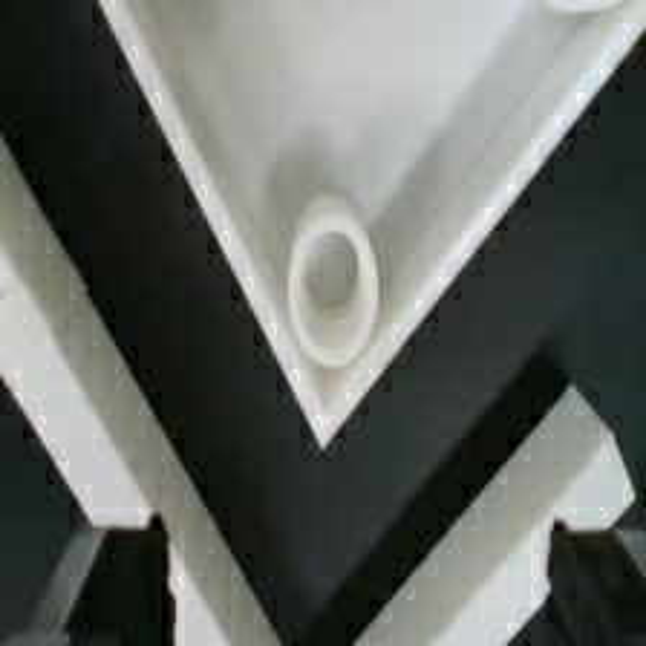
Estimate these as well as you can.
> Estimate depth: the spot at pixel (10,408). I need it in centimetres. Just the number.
19.8
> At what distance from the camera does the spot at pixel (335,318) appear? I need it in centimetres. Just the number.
18.5
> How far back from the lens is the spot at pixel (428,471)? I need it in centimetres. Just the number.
20.9
